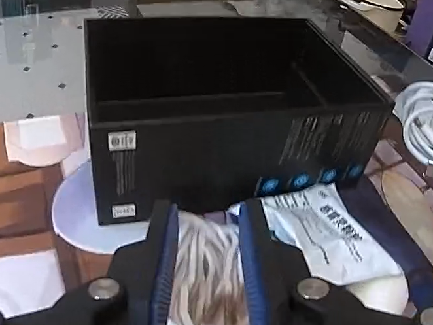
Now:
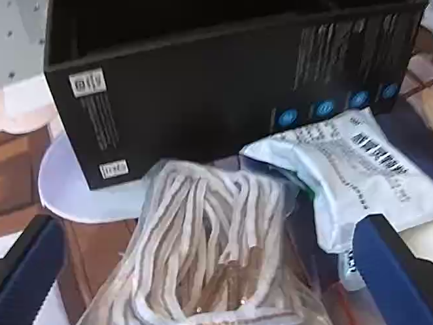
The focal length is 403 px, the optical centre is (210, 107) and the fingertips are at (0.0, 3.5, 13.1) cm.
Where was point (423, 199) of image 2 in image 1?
[373, 260]
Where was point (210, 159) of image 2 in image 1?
[202, 211]
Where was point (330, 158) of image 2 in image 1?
[302, 223]
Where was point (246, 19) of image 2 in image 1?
[239, 92]
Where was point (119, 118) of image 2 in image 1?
[138, 171]
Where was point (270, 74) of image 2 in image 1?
[262, 151]
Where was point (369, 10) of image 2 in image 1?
[348, 108]
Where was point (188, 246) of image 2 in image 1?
[194, 279]
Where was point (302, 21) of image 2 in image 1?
[293, 113]
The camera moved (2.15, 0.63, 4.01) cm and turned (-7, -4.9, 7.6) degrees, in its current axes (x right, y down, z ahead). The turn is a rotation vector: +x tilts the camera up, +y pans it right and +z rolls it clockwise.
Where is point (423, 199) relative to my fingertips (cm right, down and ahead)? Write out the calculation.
Same point in image 1: (373, 260)
Lens distortion: too large to triangulate
Depth: about 14.0 cm
Right of the camera: about 8.4 cm
Down from the camera: about 3.6 cm
Offset = (right, down, depth) - fingertips = (8.4, 3.6, 14.0) - (0.0, 3.5, 13.1) = (8.4, 0.1, 0.9) cm
Would the fingertips close on that exact spot? no
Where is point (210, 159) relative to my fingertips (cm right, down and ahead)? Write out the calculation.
Same point in image 1: (202, 211)
Lens distortion: small
With the camera's turn undone = (202, 211) rotated by (7, 4.9, -7.6) degrees = (247, 158)
Shift in x = 247 - 210 = 37 px
Pixels from centre = 247 - 210 = 37 px
Depth = (focal length * move right - pixels from centre * move ahead) / shift = (403 * 2.15 - 37 * 4.01) / 37 = (866.45 - 148.37) / 37 = 718.08 / 37 = 19.4 cm
Right of the camera = (x - centre x) * depth / focal length = (210 - 210) * 19.4 / 403 = 0.0 cm
Down from the camera = (y - centre y) * depth / focal length = (159 - 107) * 19.4 / 403 = 2.5 cm
Offset = (right, down, depth) - fingertips = (0.0, 2.5, 19.4) - (0.0, 3.5, 13.1) = (0.0, -1.0, 6.3) cm
Would the fingertips close on that exact spot? no
